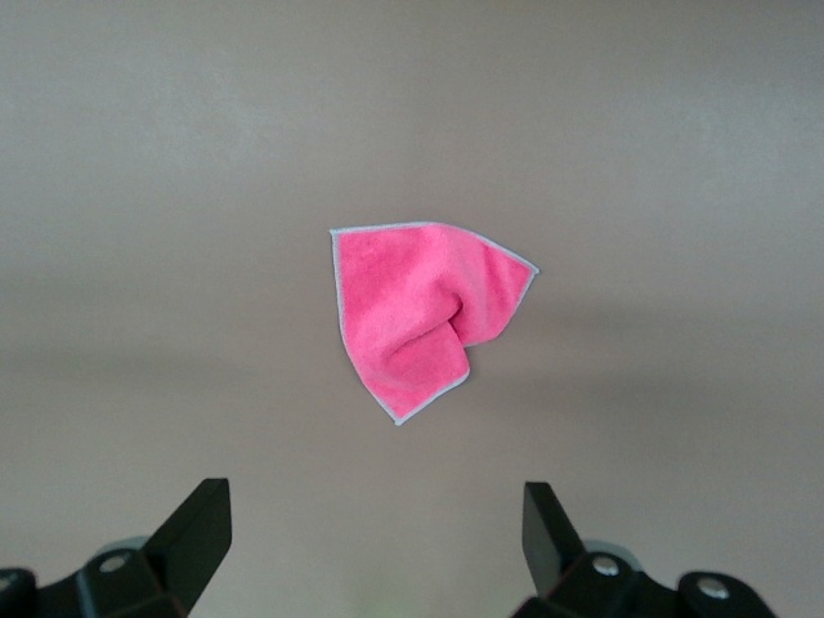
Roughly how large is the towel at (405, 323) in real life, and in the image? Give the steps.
Real size: about 18.7 cm
Opposite edges: (340, 328), (513, 315)
Size in the image = sqrt((513 - 340)^2 + (328 - 315)^2) = 173 px
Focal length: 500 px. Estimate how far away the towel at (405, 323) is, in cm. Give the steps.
Depth = focal length * real size / size in the image = 500 * 18.7 / 173 = 54.0 cm
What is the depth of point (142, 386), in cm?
56.1
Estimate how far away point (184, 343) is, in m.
0.55
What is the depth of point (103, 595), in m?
0.10
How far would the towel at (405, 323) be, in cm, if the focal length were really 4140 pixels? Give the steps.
Depth = focal length * real size / size in the image = 4140 * 18.7 / 173 = 447.5 cm
